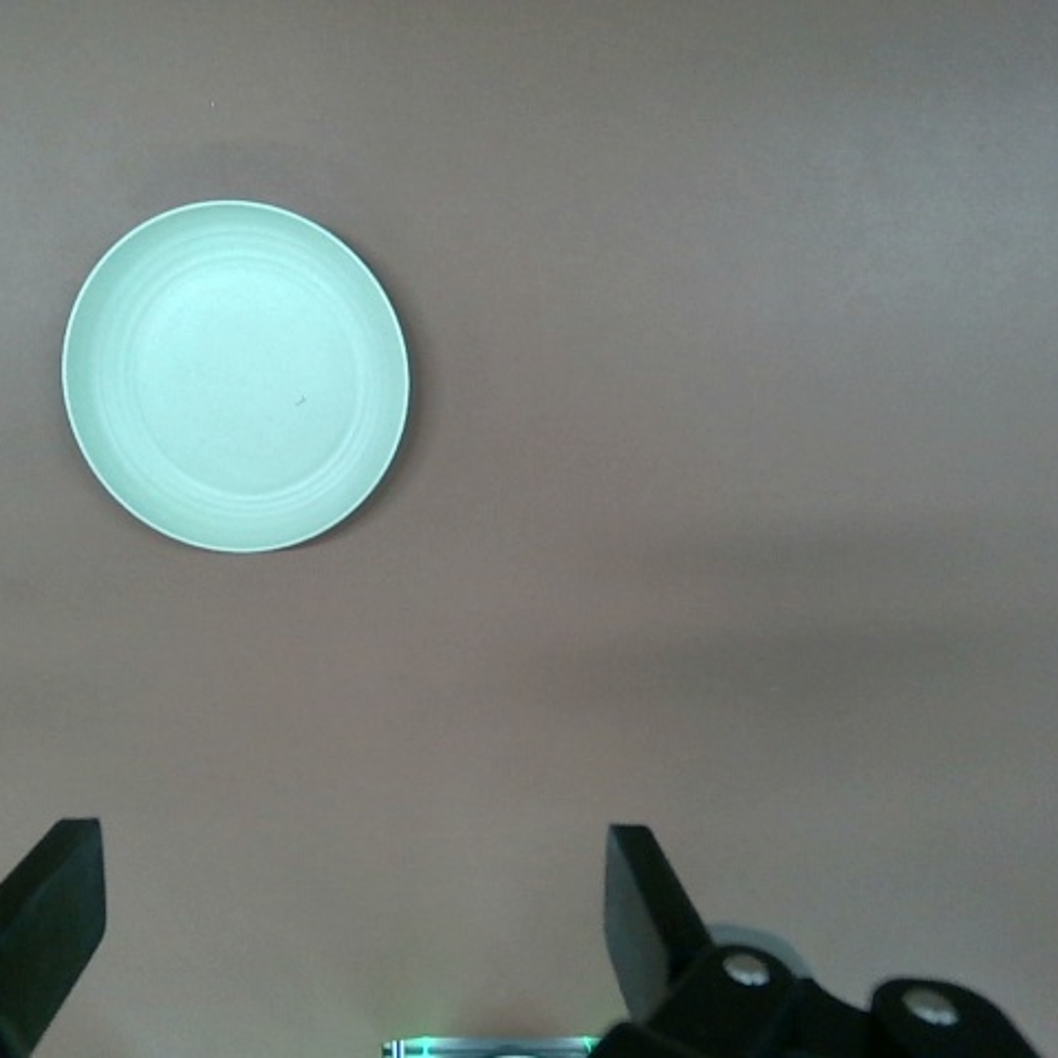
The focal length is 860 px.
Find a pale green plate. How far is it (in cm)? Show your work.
Pixel: (234, 369)
Edges: (236, 201), (236, 549)
Apparent size = 549 - 201 = 348 px
Real size ~ 22.6 cm
Distance from the camera = focal length * real size / apparent size = 860 * 22.6 / 348 = 55.9 cm
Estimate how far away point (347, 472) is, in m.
0.574
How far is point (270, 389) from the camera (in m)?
0.574
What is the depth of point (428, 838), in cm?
63.3
